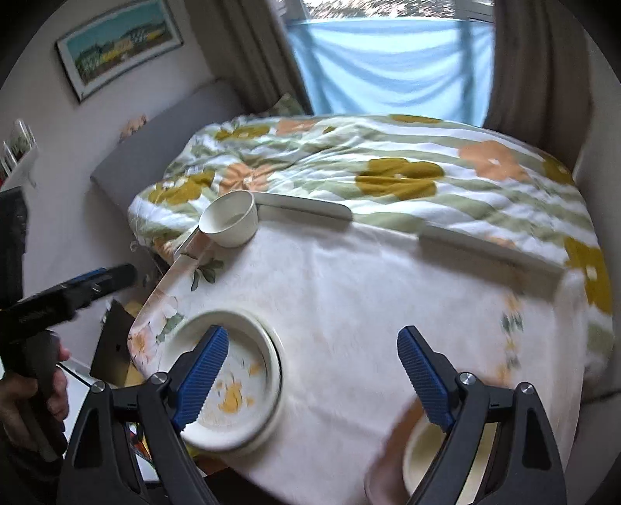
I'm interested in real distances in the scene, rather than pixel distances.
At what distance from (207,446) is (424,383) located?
0.774 feet

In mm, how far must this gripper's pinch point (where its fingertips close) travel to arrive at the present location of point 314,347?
158

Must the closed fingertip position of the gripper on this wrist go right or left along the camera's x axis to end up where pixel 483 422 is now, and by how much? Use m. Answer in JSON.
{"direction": "right", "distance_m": 0.051}

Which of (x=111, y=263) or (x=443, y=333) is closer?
(x=443, y=333)

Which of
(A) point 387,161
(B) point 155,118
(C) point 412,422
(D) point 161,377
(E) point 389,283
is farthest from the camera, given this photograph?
(B) point 155,118

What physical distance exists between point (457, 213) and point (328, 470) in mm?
634

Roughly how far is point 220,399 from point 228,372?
3.6cm

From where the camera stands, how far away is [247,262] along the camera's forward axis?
385 millimetres

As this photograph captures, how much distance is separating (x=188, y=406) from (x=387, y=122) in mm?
1156

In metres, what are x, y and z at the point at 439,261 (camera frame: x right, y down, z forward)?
(0.178, -0.006, 0.296)

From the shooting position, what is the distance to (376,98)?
1.15 meters

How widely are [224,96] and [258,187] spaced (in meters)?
0.96

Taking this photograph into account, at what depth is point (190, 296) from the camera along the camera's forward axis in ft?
1.23

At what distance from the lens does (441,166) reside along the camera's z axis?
0.68 meters

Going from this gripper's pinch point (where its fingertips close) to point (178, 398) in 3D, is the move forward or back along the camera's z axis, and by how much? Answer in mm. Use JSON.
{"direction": "back", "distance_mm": 66}

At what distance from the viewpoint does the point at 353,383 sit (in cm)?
23.8

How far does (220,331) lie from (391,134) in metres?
1.03

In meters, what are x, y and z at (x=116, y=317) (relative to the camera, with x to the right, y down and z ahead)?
(-0.727, 0.194, 0.659)

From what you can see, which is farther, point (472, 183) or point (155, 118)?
point (155, 118)

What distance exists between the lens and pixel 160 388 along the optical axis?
6.4 centimetres

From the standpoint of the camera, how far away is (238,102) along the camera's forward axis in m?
1.32

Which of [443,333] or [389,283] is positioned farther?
[389,283]

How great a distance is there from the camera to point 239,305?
1.110 ft

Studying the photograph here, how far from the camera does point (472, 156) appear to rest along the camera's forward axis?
0.68 meters

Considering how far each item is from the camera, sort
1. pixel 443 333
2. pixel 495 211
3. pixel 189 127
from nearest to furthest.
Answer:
pixel 443 333
pixel 495 211
pixel 189 127

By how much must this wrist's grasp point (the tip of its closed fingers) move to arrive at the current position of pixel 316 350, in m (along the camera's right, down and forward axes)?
(0.006, 0.065, 0.142)

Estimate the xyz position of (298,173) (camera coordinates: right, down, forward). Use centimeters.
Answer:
(-4.7, -34.7, 85.8)
